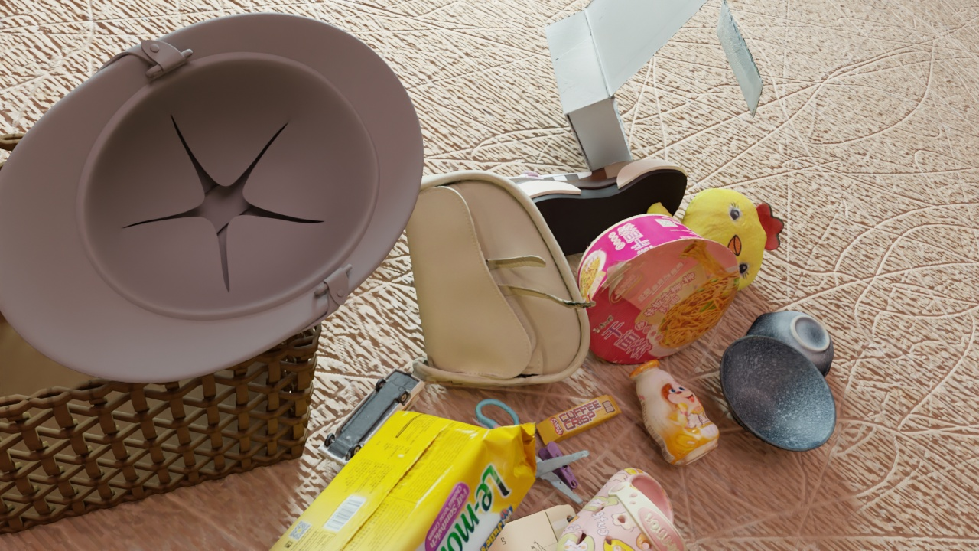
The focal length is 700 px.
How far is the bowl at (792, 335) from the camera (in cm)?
83.9
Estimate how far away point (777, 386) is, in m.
0.75
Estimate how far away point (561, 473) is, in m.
0.68
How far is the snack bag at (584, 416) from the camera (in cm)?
72.7
